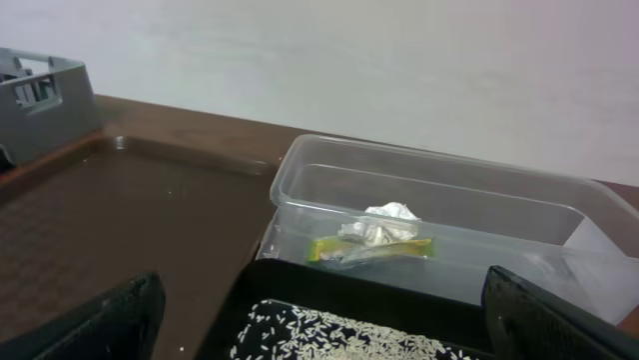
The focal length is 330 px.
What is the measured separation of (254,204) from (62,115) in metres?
0.32

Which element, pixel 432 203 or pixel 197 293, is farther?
pixel 432 203

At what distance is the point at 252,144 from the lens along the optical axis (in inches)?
20.78

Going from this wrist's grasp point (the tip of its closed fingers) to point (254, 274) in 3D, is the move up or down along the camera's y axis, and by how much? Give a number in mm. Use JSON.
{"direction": "down", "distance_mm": 43}

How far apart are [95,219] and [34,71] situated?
36.5 centimetres

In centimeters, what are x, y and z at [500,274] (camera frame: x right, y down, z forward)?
(4.9, 2.5, 8.5)

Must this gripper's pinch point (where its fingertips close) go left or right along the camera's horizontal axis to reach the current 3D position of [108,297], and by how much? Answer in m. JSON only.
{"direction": "left", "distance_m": 0.049}

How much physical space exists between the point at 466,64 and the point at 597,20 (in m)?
0.17

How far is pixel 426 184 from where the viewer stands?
34.5cm

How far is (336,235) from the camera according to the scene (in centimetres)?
29.5

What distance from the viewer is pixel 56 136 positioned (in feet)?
1.49

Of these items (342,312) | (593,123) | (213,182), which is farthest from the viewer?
(593,123)

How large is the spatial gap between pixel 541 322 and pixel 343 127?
0.53 metres

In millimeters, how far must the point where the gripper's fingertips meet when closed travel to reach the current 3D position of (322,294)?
179

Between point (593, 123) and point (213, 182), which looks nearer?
point (213, 182)

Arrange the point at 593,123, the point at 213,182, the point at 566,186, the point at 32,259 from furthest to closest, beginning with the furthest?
the point at 593,123
the point at 213,182
the point at 566,186
the point at 32,259

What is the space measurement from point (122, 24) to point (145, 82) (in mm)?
103

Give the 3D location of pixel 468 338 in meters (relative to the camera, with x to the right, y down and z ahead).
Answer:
(0.117, 0.122, 0.246)

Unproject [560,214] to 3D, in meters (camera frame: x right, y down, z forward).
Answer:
(0.258, 0.038, 0.340)

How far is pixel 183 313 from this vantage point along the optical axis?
26.3cm

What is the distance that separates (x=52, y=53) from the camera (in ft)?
2.05

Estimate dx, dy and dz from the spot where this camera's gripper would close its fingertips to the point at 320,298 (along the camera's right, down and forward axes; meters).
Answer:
(0.004, 0.063, 0.170)

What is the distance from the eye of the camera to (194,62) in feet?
1.91

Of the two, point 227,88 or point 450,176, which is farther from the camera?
point 227,88

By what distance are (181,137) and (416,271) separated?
414 millimetres

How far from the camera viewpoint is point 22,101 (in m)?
0.40

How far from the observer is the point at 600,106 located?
0.49 meters
